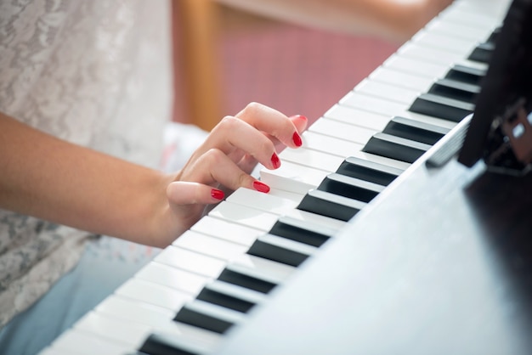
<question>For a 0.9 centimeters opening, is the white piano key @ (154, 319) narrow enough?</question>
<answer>No</answer>
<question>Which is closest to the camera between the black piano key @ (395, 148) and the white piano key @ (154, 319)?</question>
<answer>The white piano key</answer>
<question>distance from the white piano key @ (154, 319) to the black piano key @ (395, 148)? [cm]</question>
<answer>37.0 centimeters</answer>
